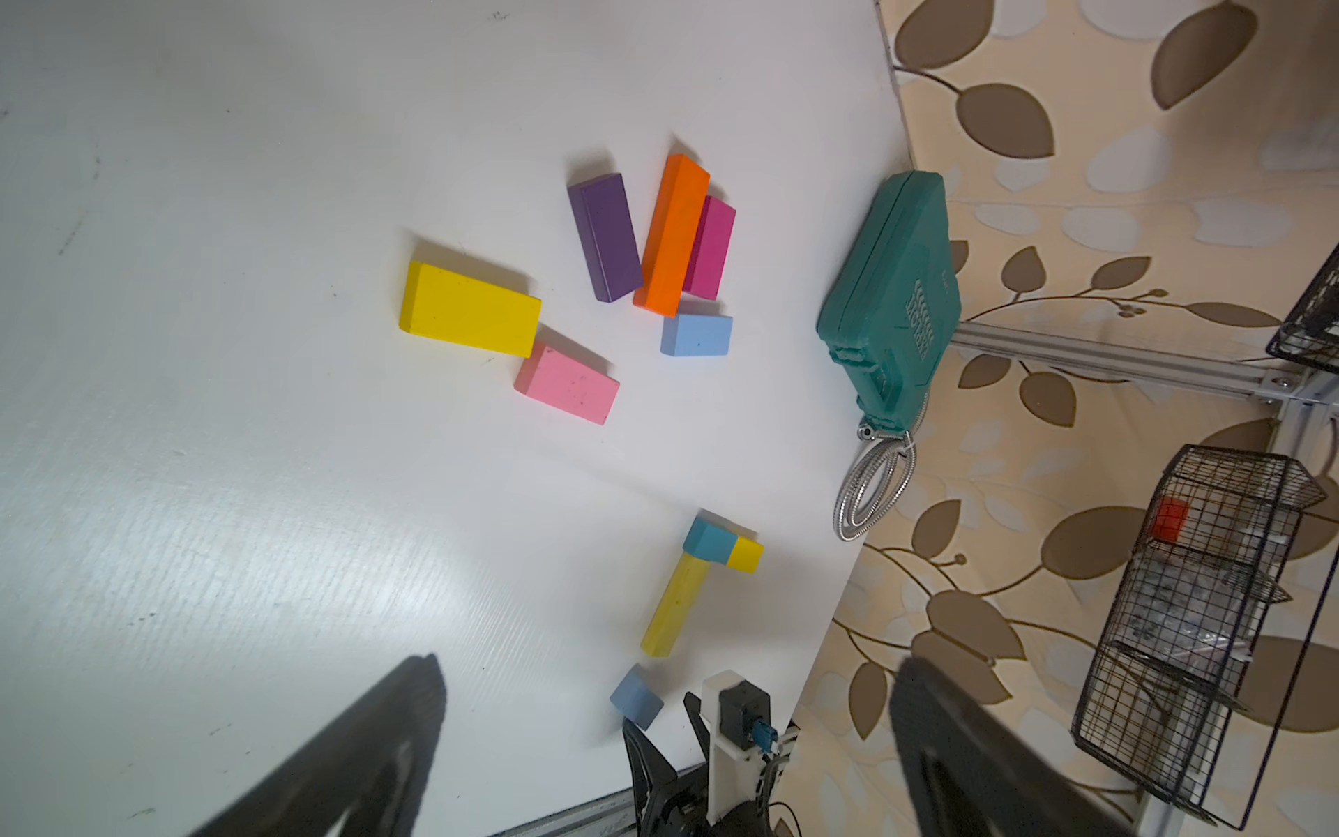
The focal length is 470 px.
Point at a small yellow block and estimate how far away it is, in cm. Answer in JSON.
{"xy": [457, 309], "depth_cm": 21.5}
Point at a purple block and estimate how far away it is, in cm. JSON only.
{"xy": [602, 213], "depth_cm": 25.5}
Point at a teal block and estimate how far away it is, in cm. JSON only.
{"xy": [708, 542], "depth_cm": 41.7}
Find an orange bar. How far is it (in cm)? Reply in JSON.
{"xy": [685, 181], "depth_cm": 28.8}
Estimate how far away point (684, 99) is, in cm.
28.8
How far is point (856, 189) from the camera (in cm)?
45.5
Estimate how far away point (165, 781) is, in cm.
19.9
